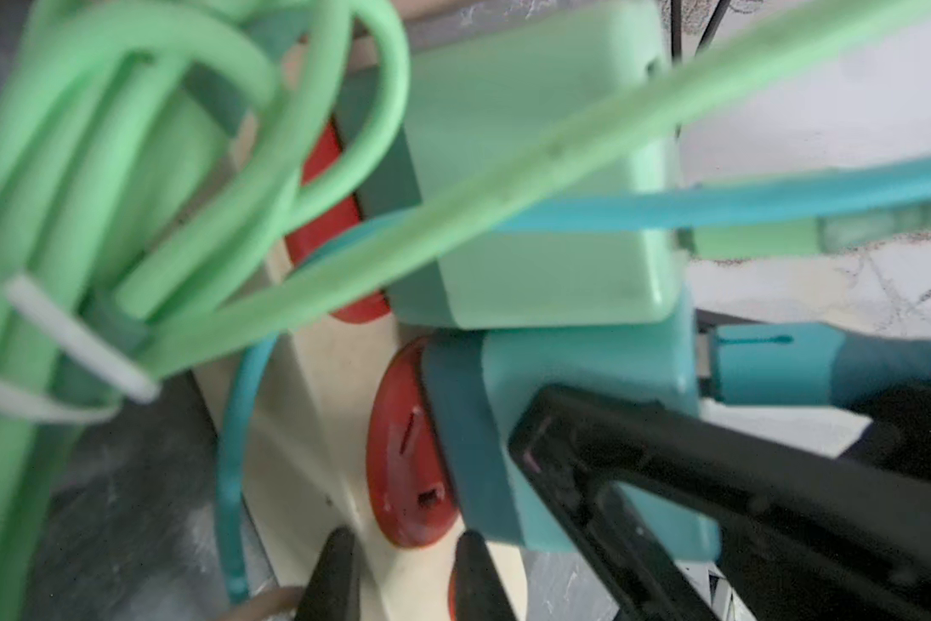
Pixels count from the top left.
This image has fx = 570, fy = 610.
[INFO] lateral move to align with the cream power strip: Left by 0.5 inches.
[INFO] the cream power strip distance along gripper axis: 0.7 inches.
